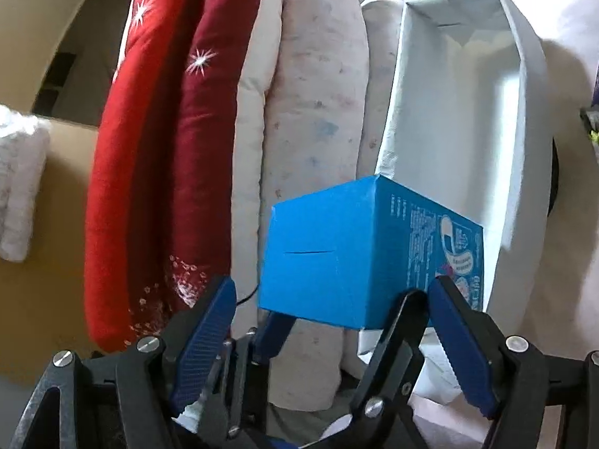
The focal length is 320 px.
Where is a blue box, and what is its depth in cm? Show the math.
Location: (357, 243)
Opposite edges: (370, 177), (370, 328)
Apparent size = 328 - 177 = 151 px
Real size ~ 6.4 cm
Depth = focal length * real size / apparent size = 320 * 6.4 / 151 = 13.6 cm
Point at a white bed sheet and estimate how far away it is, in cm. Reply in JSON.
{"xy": [586, 279], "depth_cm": 17.8}
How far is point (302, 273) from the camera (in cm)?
16.3
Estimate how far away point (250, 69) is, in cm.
30.3
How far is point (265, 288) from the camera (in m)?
0.186
